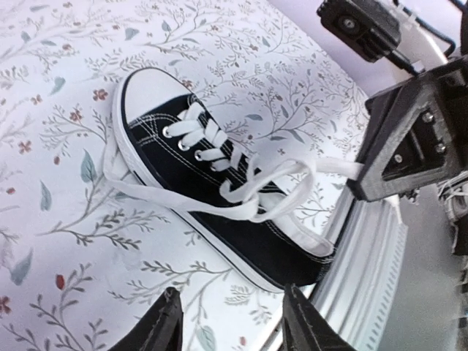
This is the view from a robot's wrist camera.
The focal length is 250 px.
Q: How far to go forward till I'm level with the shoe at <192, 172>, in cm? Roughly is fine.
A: 12
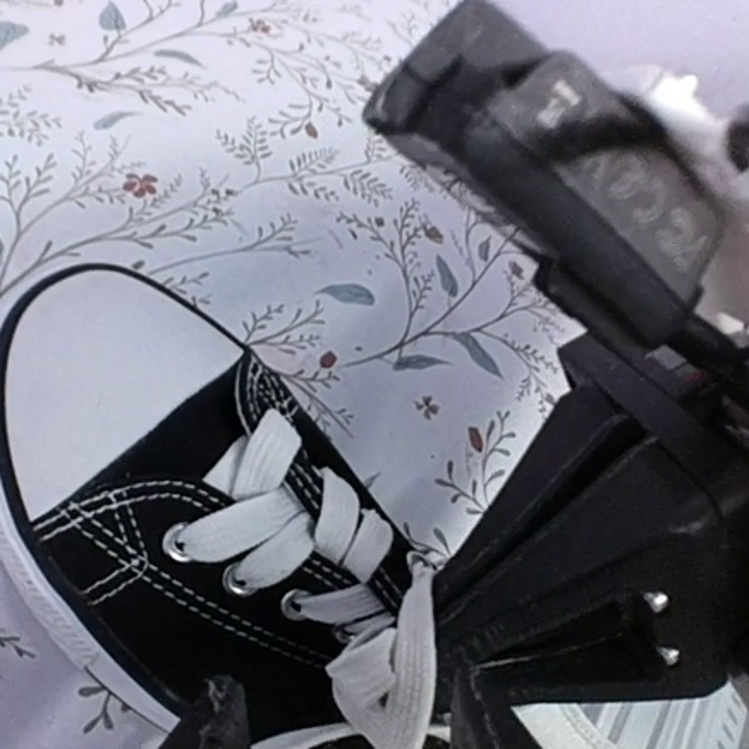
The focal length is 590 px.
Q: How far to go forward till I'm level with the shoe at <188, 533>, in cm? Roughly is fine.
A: 4
